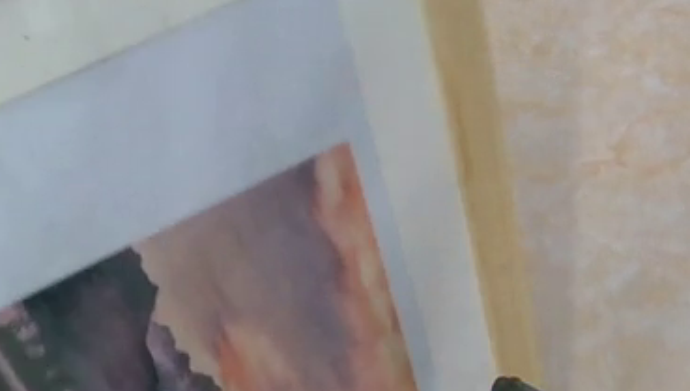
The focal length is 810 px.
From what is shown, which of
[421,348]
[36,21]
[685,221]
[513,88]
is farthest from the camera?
[513,88]

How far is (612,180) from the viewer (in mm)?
578

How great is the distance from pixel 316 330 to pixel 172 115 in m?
0.11

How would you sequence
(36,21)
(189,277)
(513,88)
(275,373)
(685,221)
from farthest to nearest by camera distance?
(513,88) → (685,221) → (275,373) → (189,277) → (36,21)

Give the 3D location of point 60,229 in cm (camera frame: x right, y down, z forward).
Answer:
(-9.9, 1.2, 27.4)

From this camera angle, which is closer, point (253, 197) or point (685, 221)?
point (253, 197)

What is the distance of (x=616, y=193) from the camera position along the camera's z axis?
0.57 meters

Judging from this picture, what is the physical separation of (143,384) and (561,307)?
32.0 cm

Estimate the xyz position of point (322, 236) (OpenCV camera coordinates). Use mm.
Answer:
(-10, 17, 325)

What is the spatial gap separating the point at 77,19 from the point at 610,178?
0.42 meters

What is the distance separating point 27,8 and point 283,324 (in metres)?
0.16

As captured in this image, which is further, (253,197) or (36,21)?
(253,197)

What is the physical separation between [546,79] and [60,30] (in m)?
0.44

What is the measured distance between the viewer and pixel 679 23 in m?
0.63

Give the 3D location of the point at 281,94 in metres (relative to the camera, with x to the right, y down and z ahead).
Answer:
(-0.024, -0.036, 0.295)

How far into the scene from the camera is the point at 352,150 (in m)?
0.32

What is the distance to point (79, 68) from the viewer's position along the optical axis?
0.26 metres

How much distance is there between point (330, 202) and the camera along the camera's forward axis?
321 mm

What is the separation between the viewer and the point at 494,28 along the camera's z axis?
0.65 metres

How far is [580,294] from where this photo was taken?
54.4cm

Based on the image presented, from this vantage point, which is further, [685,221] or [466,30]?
[685,221]

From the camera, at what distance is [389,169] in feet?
1.07

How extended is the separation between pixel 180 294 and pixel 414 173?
106 mm
